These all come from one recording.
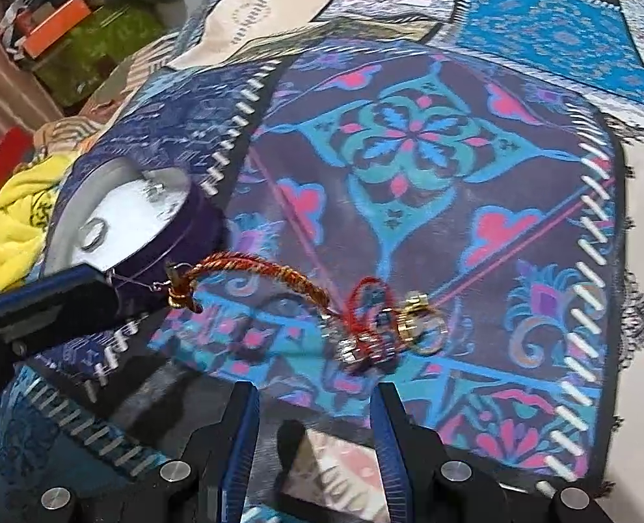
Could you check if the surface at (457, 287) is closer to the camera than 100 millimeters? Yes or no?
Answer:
no
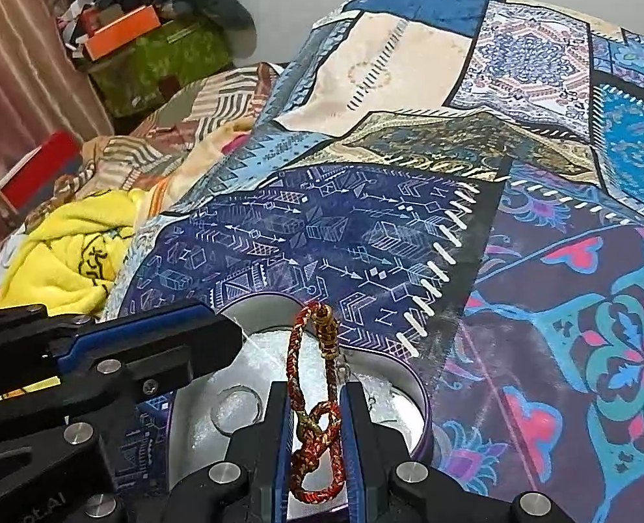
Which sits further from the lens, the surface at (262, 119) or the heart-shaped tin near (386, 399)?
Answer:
the surface at (262, 119)
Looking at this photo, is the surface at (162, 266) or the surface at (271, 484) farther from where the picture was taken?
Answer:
the surface at (162, 266)
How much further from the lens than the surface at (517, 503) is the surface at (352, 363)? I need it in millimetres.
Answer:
86 millimeters
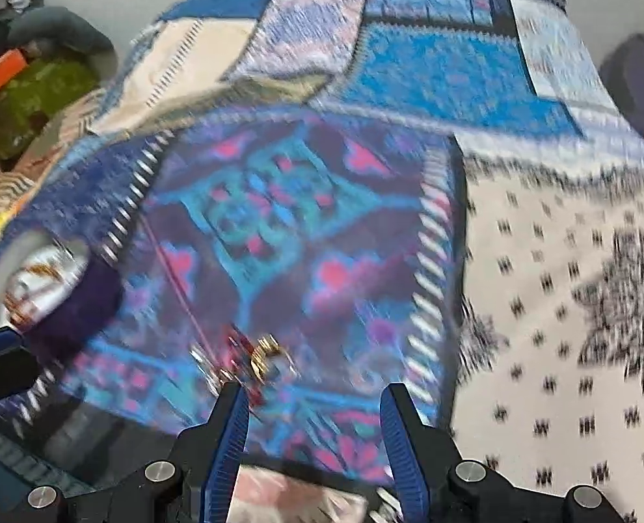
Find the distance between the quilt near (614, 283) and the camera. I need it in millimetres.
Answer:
141 millimeters
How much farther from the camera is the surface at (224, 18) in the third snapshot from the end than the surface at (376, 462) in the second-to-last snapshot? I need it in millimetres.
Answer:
403 millimeters
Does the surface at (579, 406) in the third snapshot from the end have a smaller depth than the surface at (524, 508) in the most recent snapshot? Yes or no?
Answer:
no
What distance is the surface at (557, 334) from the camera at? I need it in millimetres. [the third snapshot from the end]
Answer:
139 millimeters
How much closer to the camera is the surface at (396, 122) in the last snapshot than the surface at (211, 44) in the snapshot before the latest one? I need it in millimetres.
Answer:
1136 millimeters
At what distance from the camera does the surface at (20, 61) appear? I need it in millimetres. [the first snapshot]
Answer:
1189 millimeters
